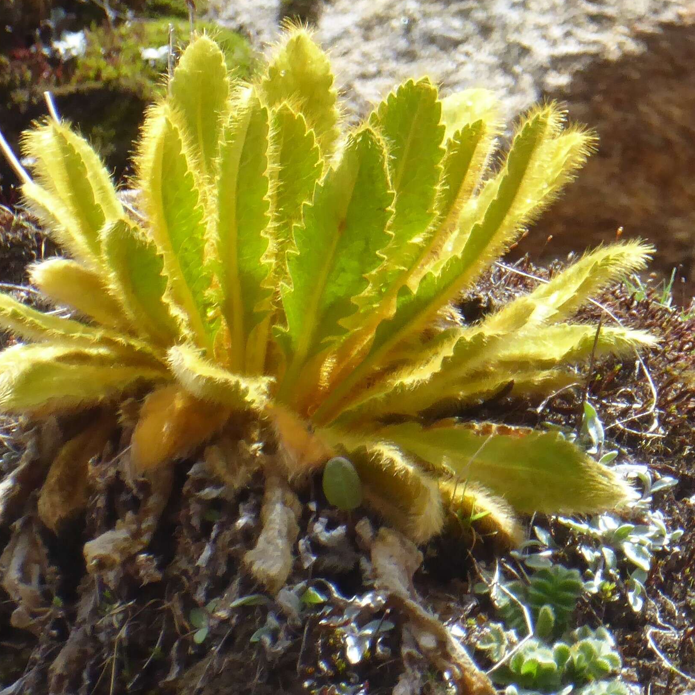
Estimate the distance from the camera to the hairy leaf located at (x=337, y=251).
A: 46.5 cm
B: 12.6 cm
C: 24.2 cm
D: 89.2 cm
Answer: A
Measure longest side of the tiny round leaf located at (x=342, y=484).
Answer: 2.2 cm
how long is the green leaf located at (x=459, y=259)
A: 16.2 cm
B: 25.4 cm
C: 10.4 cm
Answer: A
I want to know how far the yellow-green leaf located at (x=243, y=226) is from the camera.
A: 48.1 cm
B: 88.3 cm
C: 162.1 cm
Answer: A
